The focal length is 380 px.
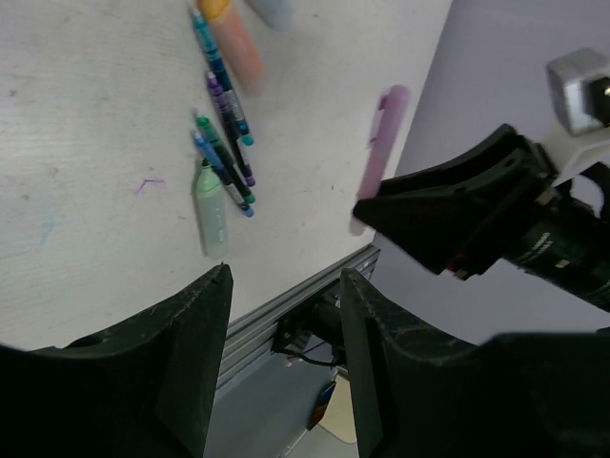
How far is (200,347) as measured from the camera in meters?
0.105

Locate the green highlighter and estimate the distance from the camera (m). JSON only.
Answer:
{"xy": [211, 211], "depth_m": 0.321}

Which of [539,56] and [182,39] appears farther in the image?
[539,56]

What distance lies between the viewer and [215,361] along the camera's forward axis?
0.404ft

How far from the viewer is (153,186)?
0.275 m

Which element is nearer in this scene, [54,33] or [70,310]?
[54,33]

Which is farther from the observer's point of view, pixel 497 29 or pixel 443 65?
pixel 443 65

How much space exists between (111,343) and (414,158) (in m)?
0.785

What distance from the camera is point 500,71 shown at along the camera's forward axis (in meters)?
0.666

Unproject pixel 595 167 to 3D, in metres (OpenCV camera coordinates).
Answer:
(0.185, -0.040, 0.230)

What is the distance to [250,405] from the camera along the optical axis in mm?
616

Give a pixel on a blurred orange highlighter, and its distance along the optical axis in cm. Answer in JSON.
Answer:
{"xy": [237, 46], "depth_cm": 27.0}

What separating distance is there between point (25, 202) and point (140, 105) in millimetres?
89

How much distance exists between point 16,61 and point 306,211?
0.358 m

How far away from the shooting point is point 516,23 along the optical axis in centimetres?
63.8

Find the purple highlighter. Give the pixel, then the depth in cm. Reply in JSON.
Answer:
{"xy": [377, 153], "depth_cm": 26.0}

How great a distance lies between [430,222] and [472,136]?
542 mm

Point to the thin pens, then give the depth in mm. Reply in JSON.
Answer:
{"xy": [231, 132], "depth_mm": 310}

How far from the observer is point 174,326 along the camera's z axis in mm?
86

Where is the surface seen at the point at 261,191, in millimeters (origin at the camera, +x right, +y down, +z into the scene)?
(-38, -43, 393)

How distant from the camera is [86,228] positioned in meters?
0.243
